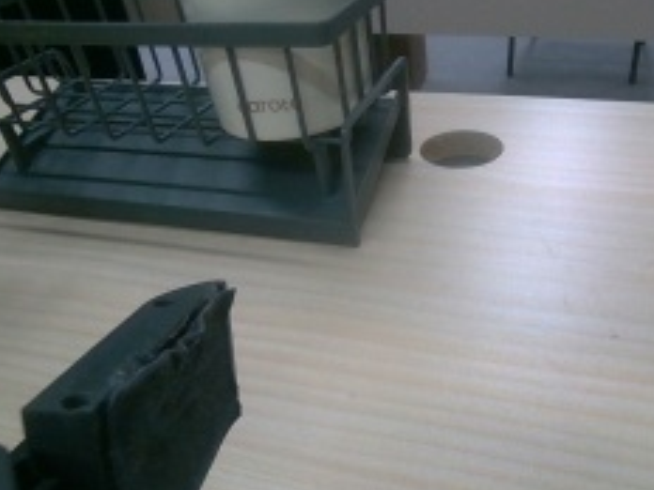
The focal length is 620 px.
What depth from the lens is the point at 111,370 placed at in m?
0.071

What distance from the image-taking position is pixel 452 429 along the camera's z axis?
201 mm

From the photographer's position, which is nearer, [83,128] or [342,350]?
[342,350]

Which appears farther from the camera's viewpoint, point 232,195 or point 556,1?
point 556,1

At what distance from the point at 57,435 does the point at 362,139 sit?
0.270 meters

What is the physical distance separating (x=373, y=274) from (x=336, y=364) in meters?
0.056

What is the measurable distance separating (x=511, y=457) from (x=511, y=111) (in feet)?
0.905

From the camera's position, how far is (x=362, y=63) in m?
0.288

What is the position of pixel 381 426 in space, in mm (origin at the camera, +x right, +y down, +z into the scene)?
(19, 62, 207)

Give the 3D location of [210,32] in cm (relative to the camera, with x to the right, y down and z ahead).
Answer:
(-4.6, -8.6, 26.1)

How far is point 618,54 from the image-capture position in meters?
2.146

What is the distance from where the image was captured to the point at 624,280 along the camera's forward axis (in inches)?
9.73

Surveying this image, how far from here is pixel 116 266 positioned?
314mm

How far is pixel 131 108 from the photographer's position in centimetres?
39.7

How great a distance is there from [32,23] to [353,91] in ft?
0.476

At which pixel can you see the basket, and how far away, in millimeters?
(187,178), 339 millimeters

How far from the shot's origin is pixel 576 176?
32.1 cm

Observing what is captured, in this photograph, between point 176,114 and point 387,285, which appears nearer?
point 387,285
